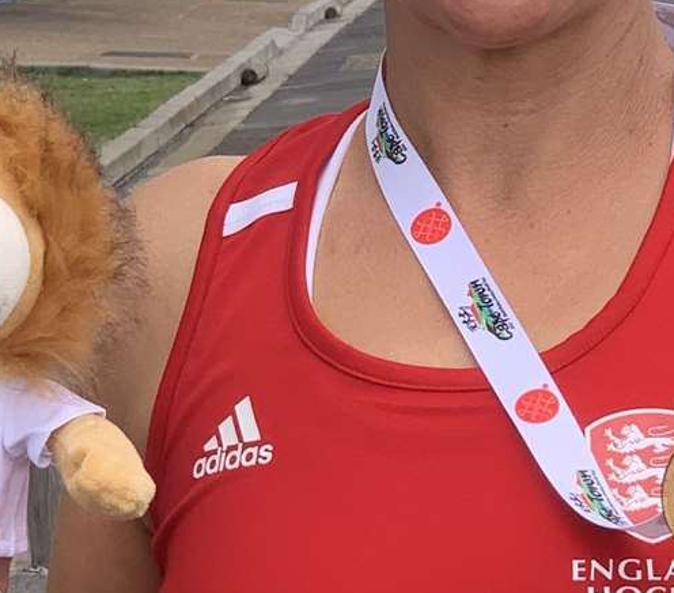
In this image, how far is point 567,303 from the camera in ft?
6.69

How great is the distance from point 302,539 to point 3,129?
44 cm

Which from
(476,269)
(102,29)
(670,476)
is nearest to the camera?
(670,476)

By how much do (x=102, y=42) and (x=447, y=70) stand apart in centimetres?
2142

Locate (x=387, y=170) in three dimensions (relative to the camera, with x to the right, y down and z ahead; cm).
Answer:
(5, -12, 219)

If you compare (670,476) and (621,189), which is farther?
(621,189)

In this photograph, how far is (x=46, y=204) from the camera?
6.09 ft

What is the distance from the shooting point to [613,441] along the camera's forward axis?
6.26ft

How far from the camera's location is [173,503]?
2.11m

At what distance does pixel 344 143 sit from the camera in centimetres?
229

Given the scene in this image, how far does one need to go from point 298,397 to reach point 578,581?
308 millimetres

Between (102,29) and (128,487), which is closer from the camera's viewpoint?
(128,487)

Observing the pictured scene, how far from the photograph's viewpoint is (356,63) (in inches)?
853

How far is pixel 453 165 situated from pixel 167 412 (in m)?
0.37

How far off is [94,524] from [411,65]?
1.81 ft

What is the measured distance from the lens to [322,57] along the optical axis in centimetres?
2277

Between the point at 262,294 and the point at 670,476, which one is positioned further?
the point at 262,294

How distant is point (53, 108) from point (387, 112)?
419 mm

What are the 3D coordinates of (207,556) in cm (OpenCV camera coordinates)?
(-12, 23, 205)

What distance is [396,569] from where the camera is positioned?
1.94 metres

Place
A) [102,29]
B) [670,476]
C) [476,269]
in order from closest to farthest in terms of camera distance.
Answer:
1. [670,476]
2. [476,269]
3. [102,29]

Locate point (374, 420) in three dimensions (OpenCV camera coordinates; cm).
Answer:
(3, 11, 199)

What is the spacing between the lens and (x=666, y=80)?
2.18 metres
